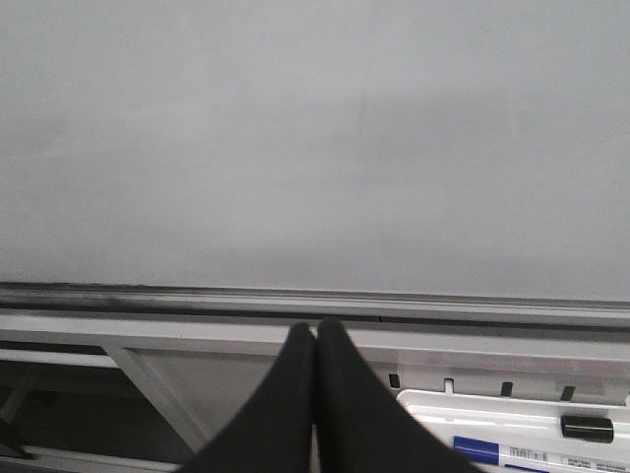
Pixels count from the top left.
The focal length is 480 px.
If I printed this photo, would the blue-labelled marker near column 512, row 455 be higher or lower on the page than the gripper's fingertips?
Lower
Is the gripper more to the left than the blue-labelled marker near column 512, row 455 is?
Yes
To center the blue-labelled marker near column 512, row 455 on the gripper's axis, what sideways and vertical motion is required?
13.4 cm to the right, then 19.2 cm down
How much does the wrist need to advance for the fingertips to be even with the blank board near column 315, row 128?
About 11.1 cm
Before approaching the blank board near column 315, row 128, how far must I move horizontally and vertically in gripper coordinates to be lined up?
0.1 cm to the left, then 3.7 cm up
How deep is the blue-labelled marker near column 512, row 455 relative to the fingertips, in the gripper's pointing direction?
About 15.5 cm
